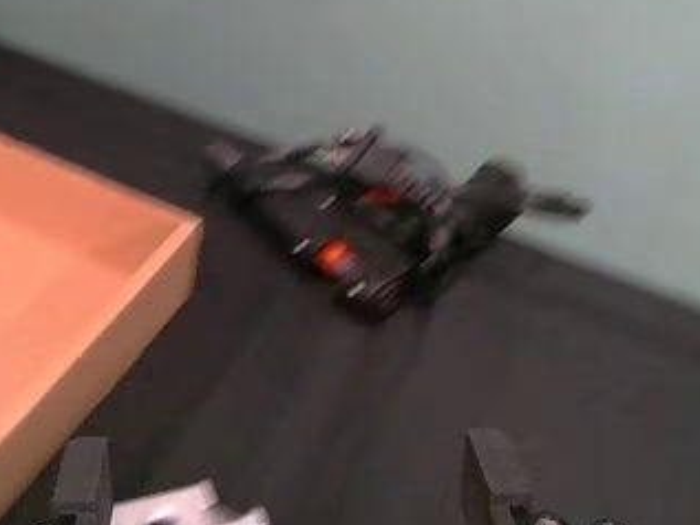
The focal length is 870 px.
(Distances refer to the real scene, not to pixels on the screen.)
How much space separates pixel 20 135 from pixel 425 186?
0.20 meters

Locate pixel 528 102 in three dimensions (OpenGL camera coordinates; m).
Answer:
(0.142, 0.130, -0.719)

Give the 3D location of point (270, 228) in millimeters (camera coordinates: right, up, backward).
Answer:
(-35, 15, -383)

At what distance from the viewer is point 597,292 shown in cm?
41.8

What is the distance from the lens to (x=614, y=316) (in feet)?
1.33

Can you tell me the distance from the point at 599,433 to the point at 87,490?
9.64 inches

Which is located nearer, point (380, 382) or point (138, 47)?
point (380, 382)

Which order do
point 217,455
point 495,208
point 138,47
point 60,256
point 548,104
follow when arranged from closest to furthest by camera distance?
1. point 217,455
2. point 60,256
3. point 495,208
4. point 548,104
5. point 138,47

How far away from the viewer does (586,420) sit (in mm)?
353

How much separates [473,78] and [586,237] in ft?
0.56

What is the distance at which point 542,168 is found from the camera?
2.463 feet

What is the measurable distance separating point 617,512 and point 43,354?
20.8cm

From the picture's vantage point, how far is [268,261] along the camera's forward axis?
38.1cm

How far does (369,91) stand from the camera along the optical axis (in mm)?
756

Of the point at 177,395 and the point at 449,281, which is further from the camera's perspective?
the point at 449,281

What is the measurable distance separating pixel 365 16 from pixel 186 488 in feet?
1.70

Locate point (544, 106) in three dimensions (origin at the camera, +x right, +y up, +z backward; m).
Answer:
(0.154, 0.126, -0.718)

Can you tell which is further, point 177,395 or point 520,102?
point 520,102

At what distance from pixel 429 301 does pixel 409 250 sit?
29mm

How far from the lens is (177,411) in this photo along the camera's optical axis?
307 mm

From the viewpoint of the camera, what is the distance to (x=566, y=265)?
0.43 metres

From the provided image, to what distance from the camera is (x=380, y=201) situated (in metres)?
0.38

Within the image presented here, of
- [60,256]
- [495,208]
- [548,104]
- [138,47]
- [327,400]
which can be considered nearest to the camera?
[327,400]
